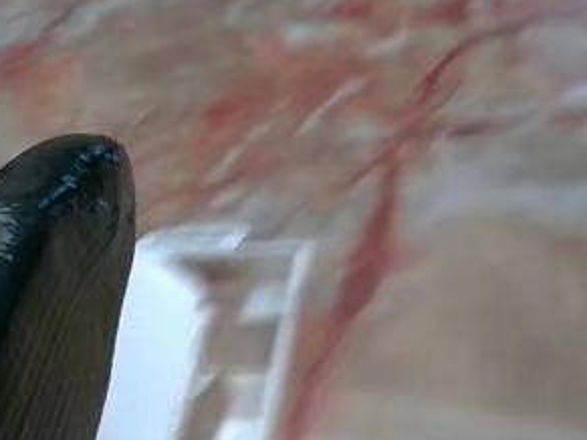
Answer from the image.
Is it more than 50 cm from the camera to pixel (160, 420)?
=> Nope.
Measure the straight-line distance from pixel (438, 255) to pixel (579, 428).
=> About 10.3 cm.
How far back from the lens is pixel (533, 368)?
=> About 26.9 cm.
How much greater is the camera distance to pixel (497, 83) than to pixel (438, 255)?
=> About 13.5 cm.
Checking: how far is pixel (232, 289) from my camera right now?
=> About 32.5 cm.
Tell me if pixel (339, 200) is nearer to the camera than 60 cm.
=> Yep.
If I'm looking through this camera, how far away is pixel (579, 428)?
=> About 24.5 cm.
